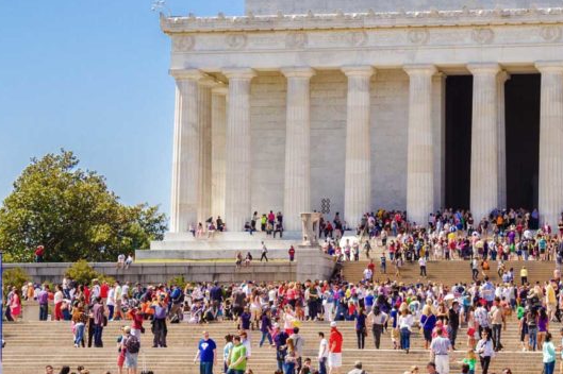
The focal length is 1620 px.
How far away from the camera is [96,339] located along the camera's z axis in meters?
46.1

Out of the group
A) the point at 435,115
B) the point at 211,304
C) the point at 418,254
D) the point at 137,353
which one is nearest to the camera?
the point at 137,353

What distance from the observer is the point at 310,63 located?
71725 millimetres

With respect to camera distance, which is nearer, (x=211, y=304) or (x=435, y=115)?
(x=211, y=304)

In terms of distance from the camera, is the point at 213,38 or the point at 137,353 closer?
the point at 137,353

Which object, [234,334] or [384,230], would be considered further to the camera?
[384,230]

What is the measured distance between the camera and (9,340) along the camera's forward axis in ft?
157

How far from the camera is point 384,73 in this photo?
241 ft

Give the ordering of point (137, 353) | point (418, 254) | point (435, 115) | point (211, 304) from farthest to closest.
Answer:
point (435, 115)
point (418, 254)
point (211, 304)
point (137, 353)

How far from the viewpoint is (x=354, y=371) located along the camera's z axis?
34.6 metres

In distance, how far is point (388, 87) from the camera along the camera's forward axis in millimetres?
73819

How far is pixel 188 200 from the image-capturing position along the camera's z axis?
72139 mm

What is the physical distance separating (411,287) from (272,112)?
2158 centimetres

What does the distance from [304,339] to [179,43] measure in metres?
29.0

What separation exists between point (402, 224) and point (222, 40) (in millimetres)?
11873

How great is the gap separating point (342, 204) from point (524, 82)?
11.9 metres

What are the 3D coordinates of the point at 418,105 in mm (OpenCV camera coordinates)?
(5994, -3554, 70757)

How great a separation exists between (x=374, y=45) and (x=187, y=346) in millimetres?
27836

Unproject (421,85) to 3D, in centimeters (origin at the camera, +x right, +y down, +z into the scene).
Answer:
(612, -443, 7055)

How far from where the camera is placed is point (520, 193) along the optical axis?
79.6 m

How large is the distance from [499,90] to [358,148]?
6672 millimetres

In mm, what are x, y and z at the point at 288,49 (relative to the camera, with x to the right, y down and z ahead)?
(331, -6102, 71789)

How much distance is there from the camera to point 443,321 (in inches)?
1695
